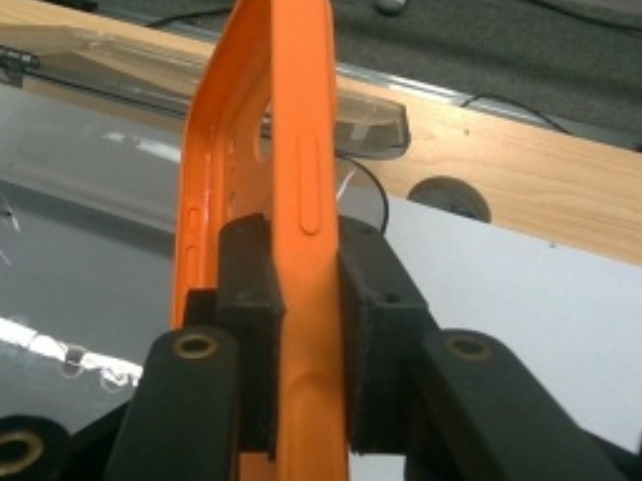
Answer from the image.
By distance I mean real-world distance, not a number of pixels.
The distance from the spot at (625, 6) to the spot at (89, 269) is 1.64 m.
The distance from the spot at (565, 53) to the spot at (387, 78) is 0.45 m.
The distance from the spot at (537, 31) to the spot at (71, 379) is 1.46 m.
The photo places the spot at (387, 78) at a depth of 1.29 m.
Out of the spot at (89, 269) and the spot at (625, 6), the one further from the camera is the spot at (625, 6).
Looking at the spot at (550, 36) and the spot at (71, 379), the one further back is the spot at (550, 36).
The camera is separated from the spot at (565, 53) by 1.39 m.
From the lens, the spot at (537, 31) is about 1.42 m away.
